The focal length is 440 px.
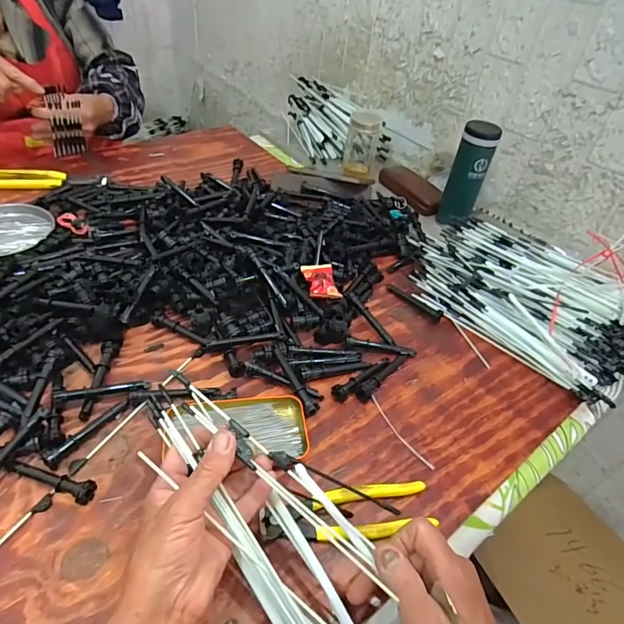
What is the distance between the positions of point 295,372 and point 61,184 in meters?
0.594

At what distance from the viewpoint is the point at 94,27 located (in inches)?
41.28

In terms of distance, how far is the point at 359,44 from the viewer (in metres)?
1.039

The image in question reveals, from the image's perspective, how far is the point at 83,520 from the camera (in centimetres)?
40.1

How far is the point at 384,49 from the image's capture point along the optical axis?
0.989 meters

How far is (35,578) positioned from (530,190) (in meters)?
0.922

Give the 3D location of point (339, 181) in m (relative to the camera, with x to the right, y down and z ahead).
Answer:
(0.054, -0.256, 0.874)

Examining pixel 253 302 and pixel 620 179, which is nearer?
pixel 253 302

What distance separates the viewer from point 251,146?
1.029 m

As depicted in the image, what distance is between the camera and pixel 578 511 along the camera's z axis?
961 millimetres

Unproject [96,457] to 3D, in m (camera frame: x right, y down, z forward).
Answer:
(-0.215, 0.145, 0.443)

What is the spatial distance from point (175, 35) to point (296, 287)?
1675 millimetres

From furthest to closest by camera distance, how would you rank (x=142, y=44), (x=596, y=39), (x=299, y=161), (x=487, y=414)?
(x=142, y=44) > (x=299, y=161) > (x=596, y=39) > (x=487, y=414)

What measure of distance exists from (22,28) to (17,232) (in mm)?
598

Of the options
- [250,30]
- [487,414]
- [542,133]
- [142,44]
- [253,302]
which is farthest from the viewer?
[142,44]

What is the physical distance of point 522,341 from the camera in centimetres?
60.7

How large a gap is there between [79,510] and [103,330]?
0.670 feet

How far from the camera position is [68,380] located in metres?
0.505

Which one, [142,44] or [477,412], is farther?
[142,44]

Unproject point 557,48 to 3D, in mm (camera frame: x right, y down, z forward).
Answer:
(404, -435, 732)

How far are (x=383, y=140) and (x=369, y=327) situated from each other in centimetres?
60.3

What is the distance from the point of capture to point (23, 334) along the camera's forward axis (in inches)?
20.09

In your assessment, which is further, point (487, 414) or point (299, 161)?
point (299, 161)
